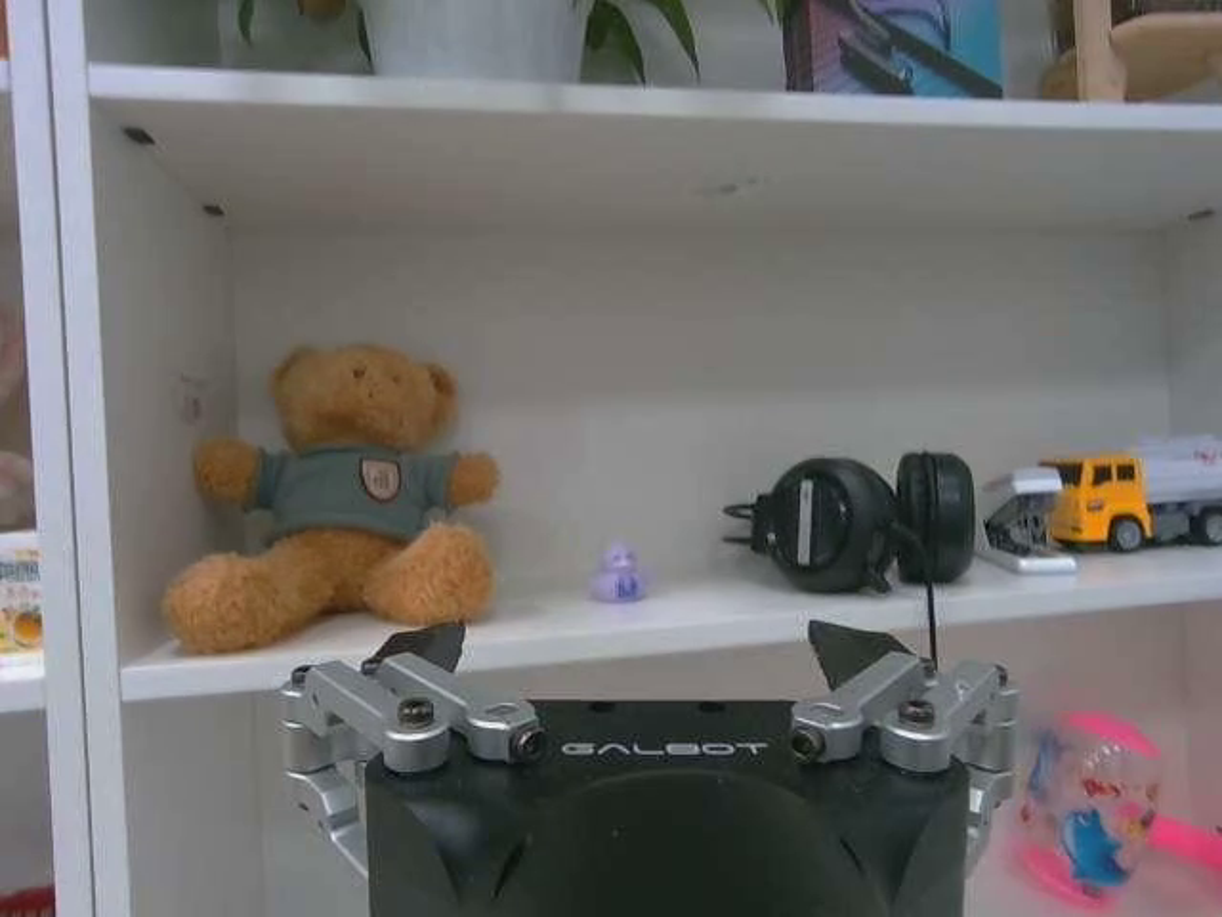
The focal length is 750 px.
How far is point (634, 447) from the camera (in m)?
0.712
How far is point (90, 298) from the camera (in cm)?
42.0
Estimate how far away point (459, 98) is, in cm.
45.4
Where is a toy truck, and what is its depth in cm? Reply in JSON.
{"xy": [1156, 491], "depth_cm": 65.7}
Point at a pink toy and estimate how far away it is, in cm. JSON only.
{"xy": [1089, 812], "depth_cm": 69.0}
